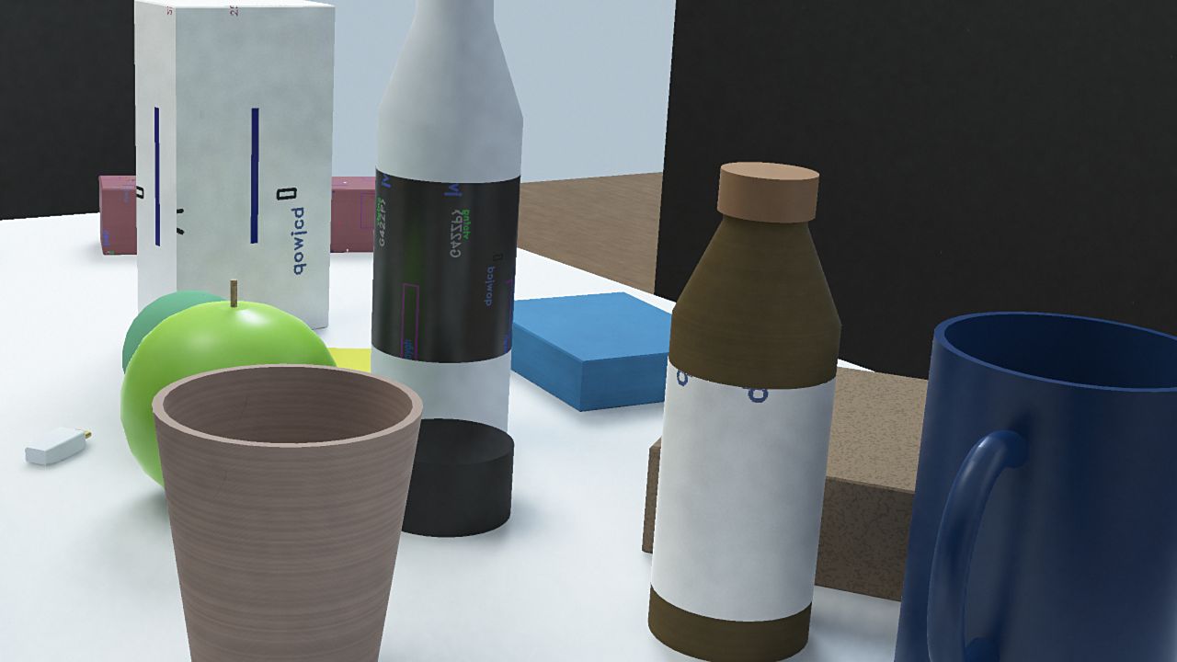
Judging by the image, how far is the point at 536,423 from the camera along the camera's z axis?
727 millimetres

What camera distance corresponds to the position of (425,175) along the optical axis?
0.649 m

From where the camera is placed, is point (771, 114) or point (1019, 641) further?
point (771, 114)

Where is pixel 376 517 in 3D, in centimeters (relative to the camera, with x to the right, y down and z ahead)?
(-5.9, 5.2, 45.3)

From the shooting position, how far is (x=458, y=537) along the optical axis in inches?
23.47

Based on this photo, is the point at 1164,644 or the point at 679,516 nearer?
the point at 1164,644

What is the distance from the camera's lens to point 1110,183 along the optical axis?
107.9cm

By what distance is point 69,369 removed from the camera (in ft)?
2.498

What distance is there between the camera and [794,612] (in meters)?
0.514

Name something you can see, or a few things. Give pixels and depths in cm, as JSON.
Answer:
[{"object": "bottle", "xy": [746, 428], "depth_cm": 49.1}, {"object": "cup", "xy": [286, 509], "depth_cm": 43.6}]

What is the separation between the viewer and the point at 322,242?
2.761 ft

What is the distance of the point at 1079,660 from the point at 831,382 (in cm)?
10.9

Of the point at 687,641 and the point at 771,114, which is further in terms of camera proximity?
the point at 771,114

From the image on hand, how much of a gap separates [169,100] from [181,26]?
0.117 feet

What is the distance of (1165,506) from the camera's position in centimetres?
45.1

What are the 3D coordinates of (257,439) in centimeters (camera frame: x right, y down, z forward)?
(-10.1, 3.3, 49.8)

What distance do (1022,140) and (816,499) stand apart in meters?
0.686

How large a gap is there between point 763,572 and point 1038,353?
4.43 inches
